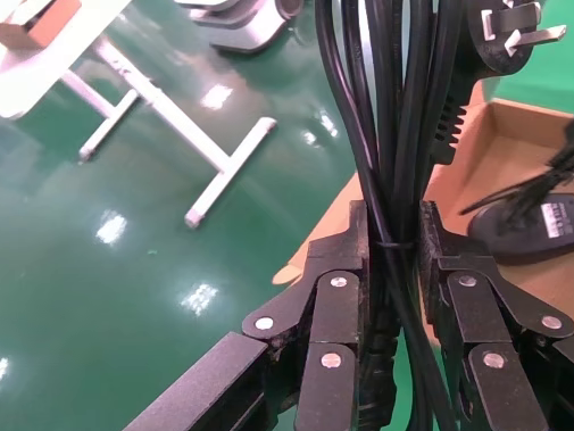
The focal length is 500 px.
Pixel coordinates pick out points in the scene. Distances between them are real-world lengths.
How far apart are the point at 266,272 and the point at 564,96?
3.850 ft

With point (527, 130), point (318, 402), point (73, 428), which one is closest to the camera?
point (318, 402)

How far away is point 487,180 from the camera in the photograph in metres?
0.489

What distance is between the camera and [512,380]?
8.5cm

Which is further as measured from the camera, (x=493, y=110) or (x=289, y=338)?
(x=493, y=110)

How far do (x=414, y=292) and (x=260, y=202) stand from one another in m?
1.578

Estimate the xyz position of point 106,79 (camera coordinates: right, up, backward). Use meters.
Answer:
(-0.882, 0.680, -2.620)

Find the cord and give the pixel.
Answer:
(393, 73)

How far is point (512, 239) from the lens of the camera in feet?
1.373

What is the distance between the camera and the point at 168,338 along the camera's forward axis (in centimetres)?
161.6

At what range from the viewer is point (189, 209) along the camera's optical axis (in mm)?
1880

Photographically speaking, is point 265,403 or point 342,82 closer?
point 265,403

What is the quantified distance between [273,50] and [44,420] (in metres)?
1.576

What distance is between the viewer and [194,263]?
1732 millimetres

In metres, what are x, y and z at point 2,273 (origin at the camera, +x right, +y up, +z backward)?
(-1.146, -0.238, -2.220)

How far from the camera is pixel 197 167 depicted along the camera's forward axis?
1977mm

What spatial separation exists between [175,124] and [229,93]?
0.555 metres

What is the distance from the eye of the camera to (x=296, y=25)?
2135 millimetres
